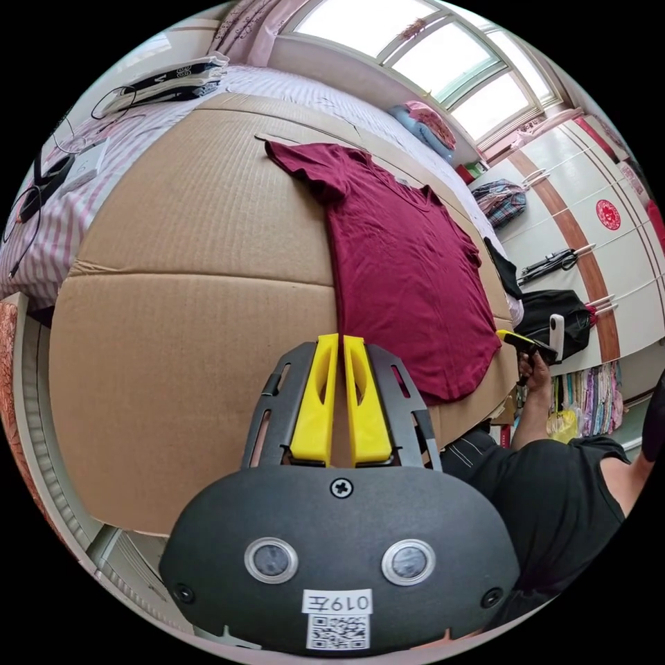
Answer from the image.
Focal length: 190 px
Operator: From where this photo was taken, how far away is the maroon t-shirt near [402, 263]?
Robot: About 34.3 centimetres
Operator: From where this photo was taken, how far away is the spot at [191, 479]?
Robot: About 13.1 centimetres
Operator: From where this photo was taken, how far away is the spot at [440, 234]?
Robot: About 48.6 centimetres
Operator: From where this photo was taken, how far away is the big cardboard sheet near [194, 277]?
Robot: About 17.4 centimetres
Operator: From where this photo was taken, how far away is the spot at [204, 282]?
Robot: About 17.9 centimetres
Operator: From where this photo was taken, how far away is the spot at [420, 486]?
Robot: About 4.4 centimetres
